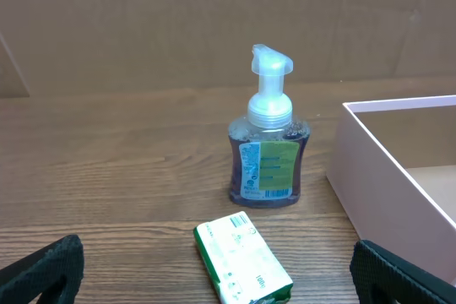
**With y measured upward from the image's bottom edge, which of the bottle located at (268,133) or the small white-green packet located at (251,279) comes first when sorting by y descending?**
The bottle

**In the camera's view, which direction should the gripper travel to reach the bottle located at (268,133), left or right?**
Right

